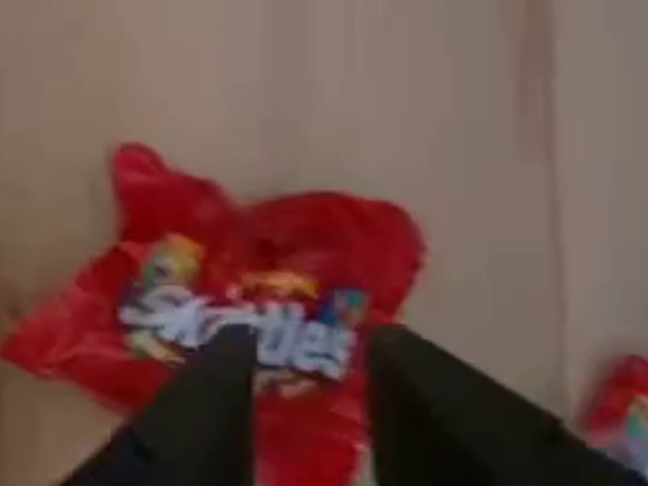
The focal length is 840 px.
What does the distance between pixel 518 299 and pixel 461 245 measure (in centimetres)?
2.0

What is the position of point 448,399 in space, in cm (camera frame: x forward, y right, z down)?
(8.3, 1.2, 1.5)

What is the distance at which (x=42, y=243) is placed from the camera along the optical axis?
0.575 feet

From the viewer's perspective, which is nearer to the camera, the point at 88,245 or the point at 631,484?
the point at 631,484

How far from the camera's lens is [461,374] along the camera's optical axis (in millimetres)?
90

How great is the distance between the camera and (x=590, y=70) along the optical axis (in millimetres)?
213

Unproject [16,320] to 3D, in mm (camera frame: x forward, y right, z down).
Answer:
(174, -66, 17)

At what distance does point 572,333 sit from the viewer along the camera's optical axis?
0.697 feet

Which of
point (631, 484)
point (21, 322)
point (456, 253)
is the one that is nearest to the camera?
point (631, 484)

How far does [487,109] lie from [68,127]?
9.9 centimetres

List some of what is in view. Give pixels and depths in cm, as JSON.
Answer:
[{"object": "red candy packet", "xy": [243, 304], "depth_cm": 16.9}]

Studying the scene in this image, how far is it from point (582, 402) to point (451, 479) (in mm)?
148

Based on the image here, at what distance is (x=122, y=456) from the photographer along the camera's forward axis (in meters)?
0.069

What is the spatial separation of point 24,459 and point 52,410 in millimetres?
12

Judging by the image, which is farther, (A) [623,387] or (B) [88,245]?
(A) [623,387]

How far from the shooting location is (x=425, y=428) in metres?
0.081

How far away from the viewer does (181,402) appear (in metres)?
0.080

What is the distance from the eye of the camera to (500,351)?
0.679 ft
